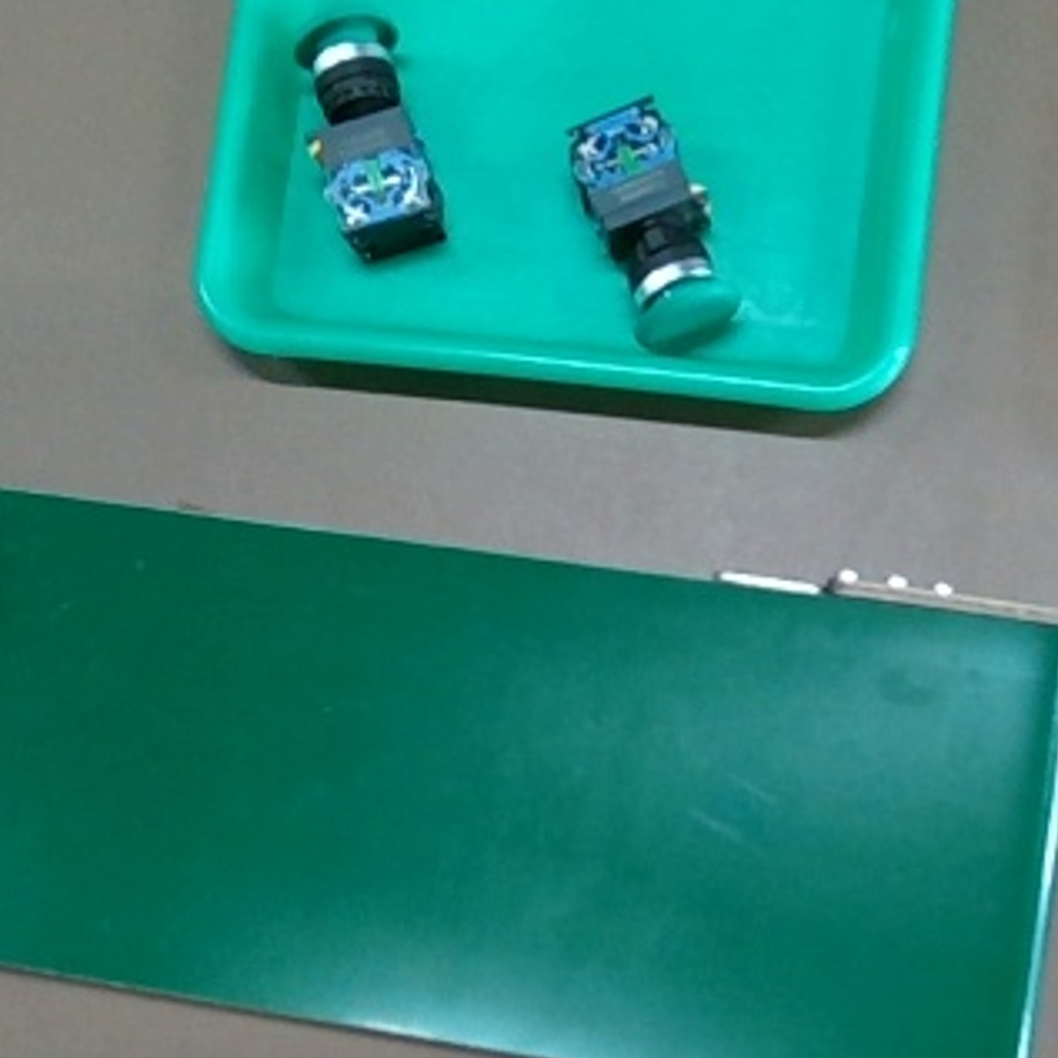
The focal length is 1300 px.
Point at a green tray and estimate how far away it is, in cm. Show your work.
Position in the image: (785, 31)
Edge pixels: (224, 92), (932, 163)
Size in the image = √((932 - 224)² + (163 - 92)²) = 712 px
True size ≈ 25.2 cm
Distance = focal length × true size / size in the image = 1300 × 25.2 / 712 = 46.0 cm
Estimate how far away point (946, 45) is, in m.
0.440
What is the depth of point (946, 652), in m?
0.382
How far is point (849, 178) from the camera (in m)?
0.460
